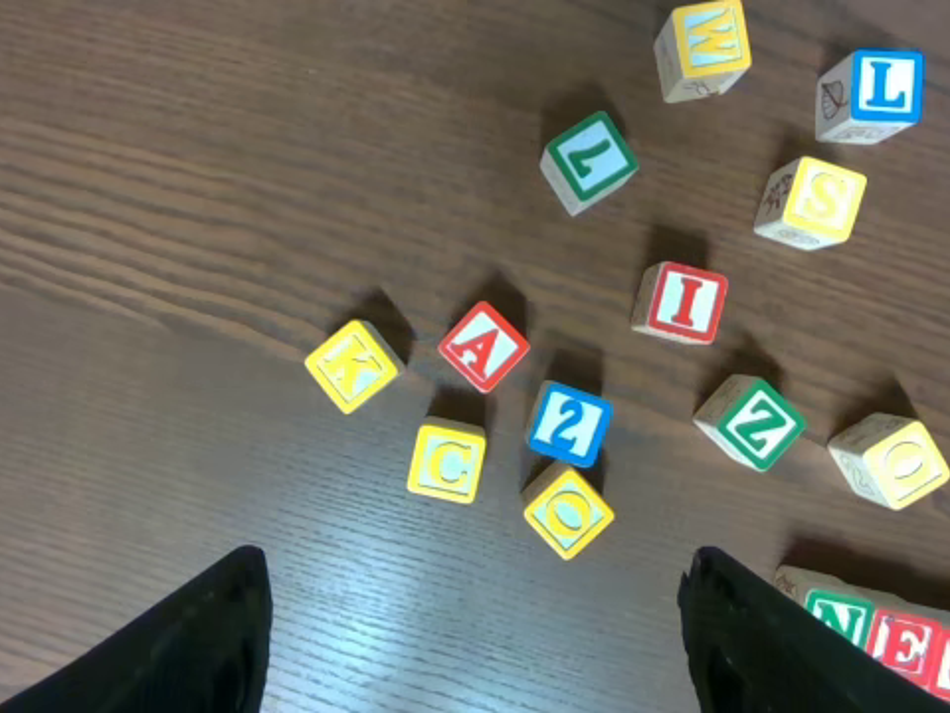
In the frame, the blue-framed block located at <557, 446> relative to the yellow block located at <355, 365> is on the right.
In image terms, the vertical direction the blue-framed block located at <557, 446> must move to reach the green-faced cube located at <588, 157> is up.
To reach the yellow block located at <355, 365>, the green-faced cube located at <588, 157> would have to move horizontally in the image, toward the left.
